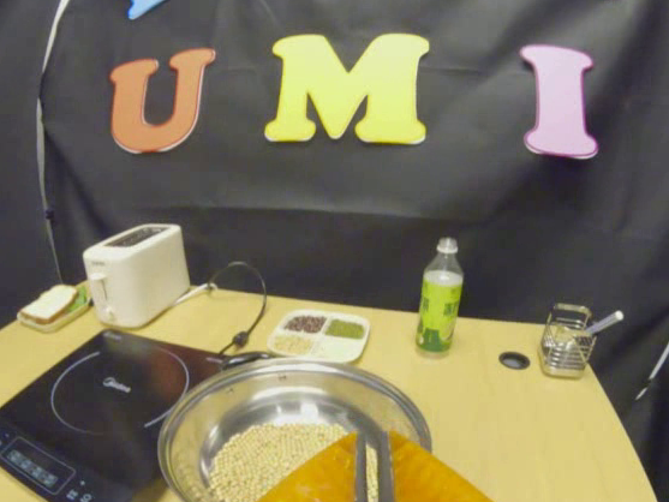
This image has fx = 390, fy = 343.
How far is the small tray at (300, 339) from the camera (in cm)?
68.6
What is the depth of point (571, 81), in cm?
64.0
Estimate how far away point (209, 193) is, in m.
0.858
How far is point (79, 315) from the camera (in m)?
0.640
